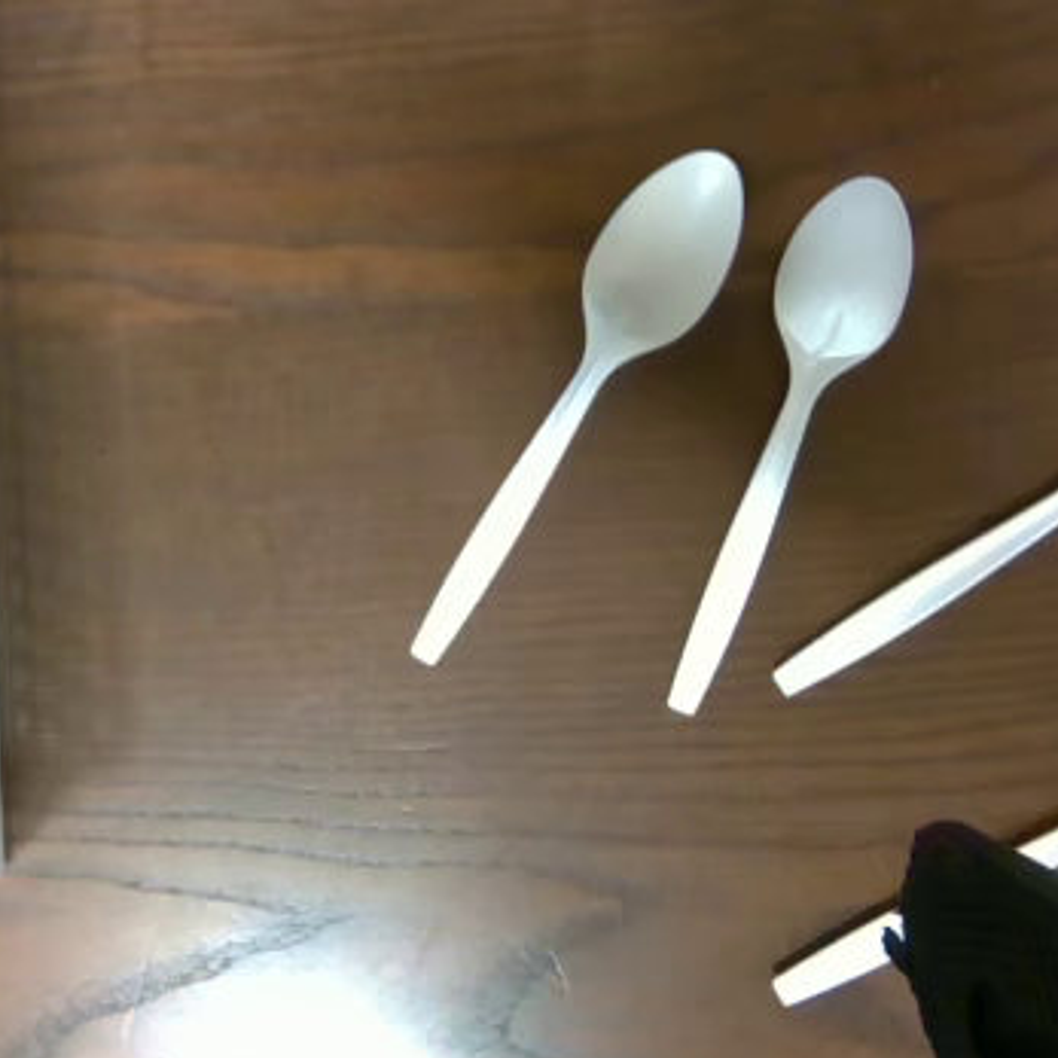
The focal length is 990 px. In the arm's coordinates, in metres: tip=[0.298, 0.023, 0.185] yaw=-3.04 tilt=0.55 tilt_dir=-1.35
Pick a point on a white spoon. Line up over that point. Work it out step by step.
White spoon: pixel (660, 257)
Going straight down, the gripper lands at: (471, 742)
Offset right in the image: about 0.055 m
Offset up in the image: about 0.138 m
Image right, in the arm's axes = (cos(yaw), sin(yaw)) = (cos(-3.04), sin(-3.04)) = (-0.995, -0.101)
Image up, in the arm's axes = (-sin(yaw), cos(yaw)) = (0.101, -0.995)
Move = offset right * image right + offset up * image up = 0.055 * (-0.995, -0.101) + 0.138 * (0.101, -0.995) = (-0.041, -0.143) m
Target = tip + move = (0.298, 0.023) + (-0.041, -0.143) = (0.257, -0.120) m
Distance to move = sqrt((-0.041)^2 + (-0.143)^2) = 0.149 m
Lined up before moving (within 0.02 m)? 0.149 >= 0.02, so no
